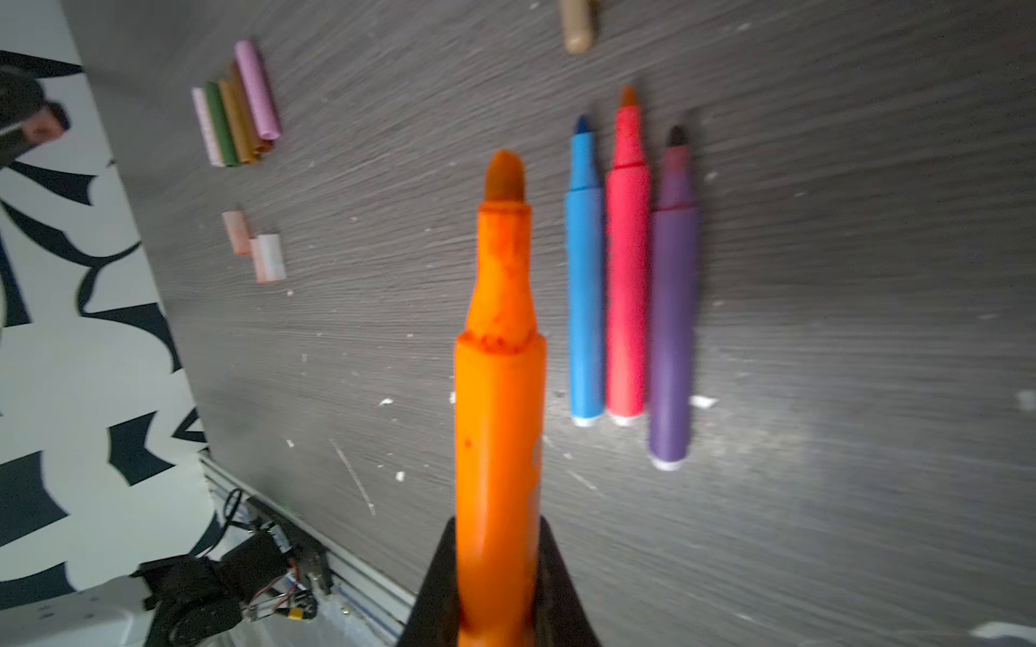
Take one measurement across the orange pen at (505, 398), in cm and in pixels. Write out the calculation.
Actual size ≈ 1.3 cm
Opposite edges: (456, 398), (544, 398)
Apparent size = 544 − 456 = 88 px
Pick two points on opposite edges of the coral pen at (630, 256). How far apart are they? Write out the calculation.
Actual size ≈ 1.5 cm
Opposite edges: (608, 256), (647, 256)
Apparent size = 647 − 608 = 39 px
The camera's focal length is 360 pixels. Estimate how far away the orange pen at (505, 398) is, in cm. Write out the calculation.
Distance = focal length × actual size ÷ apparent size = 360 × 1.3 ÷ 88 = 5.3 cm
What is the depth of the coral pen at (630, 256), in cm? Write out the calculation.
Distance = focal length × actual size ÷ apparent size = 360 × 1.5 ÷ 39 = 13.8 cm
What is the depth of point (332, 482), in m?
0.367
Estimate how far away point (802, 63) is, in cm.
10.8
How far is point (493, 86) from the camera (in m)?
0.166
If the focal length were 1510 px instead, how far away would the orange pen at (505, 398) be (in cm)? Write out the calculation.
Distance = focal length × actual size ÷ apparent size = 1510 × 1.3 ÷ 88 = 22.3 cm
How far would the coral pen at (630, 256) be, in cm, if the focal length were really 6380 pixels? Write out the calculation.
Distance = focal length × actual size ÷ apparent size = 6380 × 1.5 ÷ 39 = 245.4 cm
